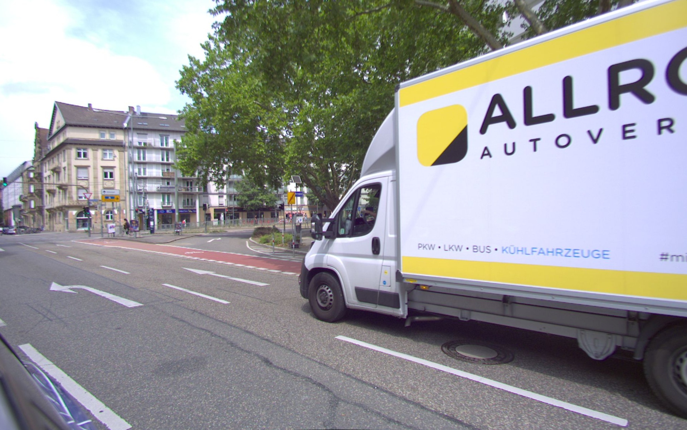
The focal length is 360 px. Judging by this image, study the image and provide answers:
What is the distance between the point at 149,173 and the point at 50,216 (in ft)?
88.3

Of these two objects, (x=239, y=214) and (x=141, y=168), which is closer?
(x=141, y=168)

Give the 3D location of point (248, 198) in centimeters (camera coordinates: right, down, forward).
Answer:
(-1832, -306, 7288)

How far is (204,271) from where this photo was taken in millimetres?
10825

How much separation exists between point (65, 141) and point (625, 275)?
81.0m

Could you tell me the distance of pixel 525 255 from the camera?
10.5 ft

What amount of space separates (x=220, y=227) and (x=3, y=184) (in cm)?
2388

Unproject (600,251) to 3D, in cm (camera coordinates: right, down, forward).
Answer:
(208, 29, 283)

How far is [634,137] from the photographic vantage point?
2687 millimetres

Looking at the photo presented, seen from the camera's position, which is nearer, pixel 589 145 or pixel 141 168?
pixel 589 145

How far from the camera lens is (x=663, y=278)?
2567 millimetres

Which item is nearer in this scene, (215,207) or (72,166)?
(72,166)

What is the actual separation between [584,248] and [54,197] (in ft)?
299

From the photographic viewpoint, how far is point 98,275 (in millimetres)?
10321

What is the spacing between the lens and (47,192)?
71.6 meters

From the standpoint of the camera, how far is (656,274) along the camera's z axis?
258 centimetres

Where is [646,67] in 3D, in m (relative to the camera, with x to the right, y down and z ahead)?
(2.28, -1.05, 2.64)

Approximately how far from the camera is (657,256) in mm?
2587

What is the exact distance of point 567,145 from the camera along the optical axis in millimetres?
3008

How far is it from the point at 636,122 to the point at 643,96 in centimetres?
19

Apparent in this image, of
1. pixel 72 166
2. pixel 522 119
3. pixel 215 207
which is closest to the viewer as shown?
pixel 522 119

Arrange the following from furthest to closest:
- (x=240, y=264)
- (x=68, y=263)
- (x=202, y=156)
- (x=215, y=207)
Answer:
1. (x=215, y=207)
2. (x=202, y=156)
3. (x=68, y=263)
4. (x=240, y=264)

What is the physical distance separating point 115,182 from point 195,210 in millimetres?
14533
